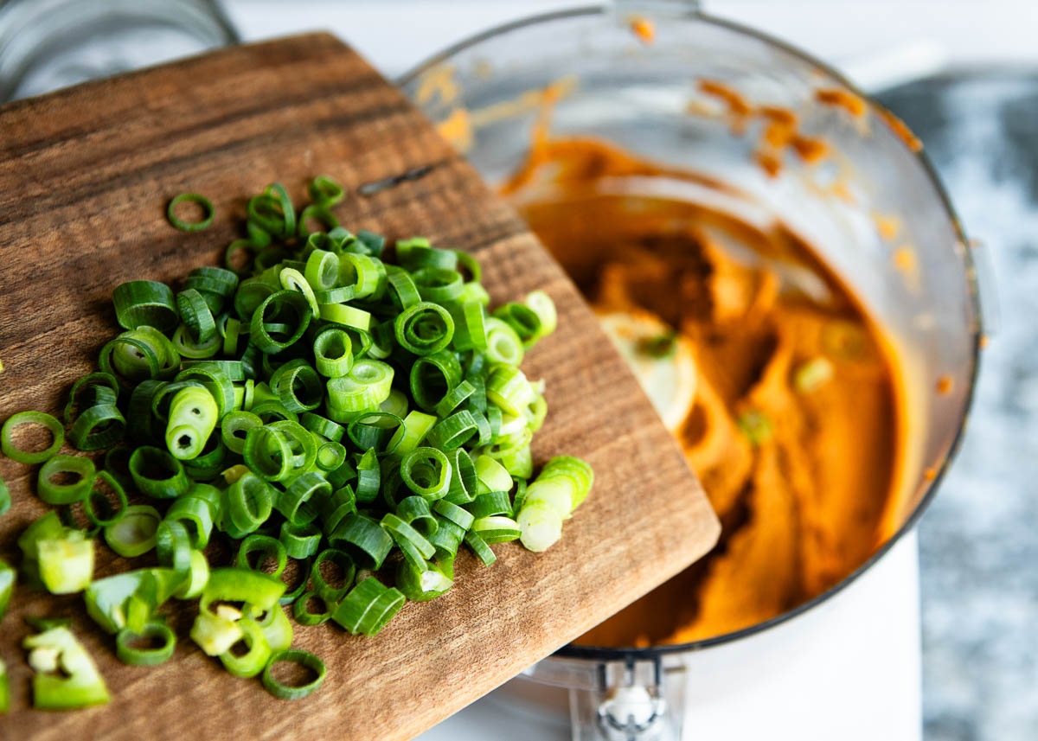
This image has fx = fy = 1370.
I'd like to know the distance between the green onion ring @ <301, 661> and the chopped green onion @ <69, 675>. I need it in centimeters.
approx. 4cm
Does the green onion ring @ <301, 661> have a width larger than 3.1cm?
nope
